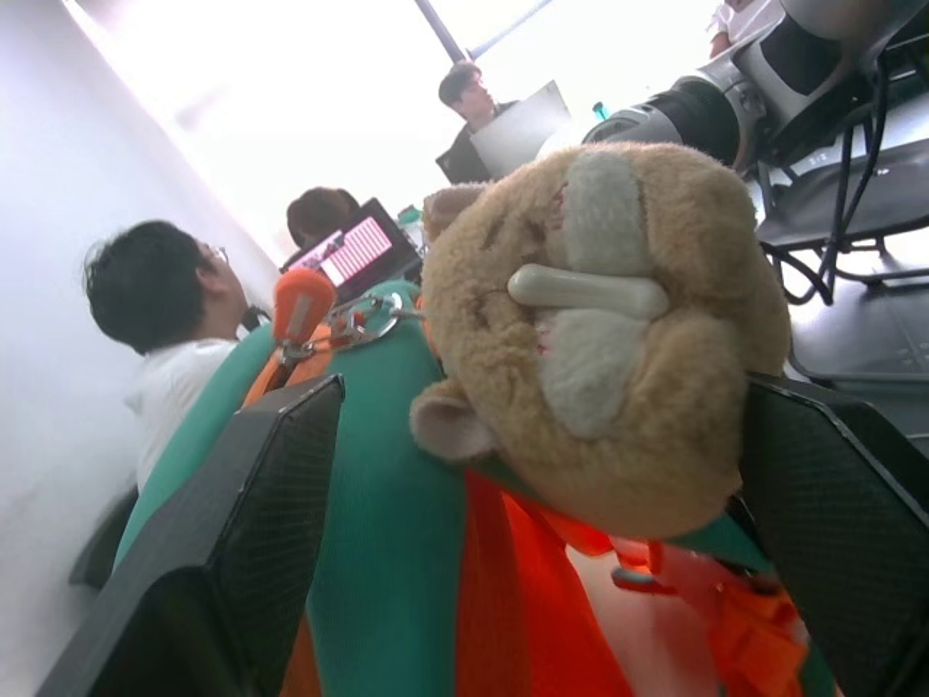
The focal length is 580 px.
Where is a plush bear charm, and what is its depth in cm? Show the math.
Pixel: (604, 304)
Edge pixels: (590, 523), (616, 144)
Size in pixels = sqrt((616 - 590)^2 + (523 - 144)^2) = 380 px
Physical size ≈ 7.0 cm
Distance from the camera = focal length * physical size / size in pixels = 580 * 7.0 / 380 = 10.7 cm
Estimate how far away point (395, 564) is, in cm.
9.9
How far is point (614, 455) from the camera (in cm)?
9.0
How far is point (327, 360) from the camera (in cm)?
13.6
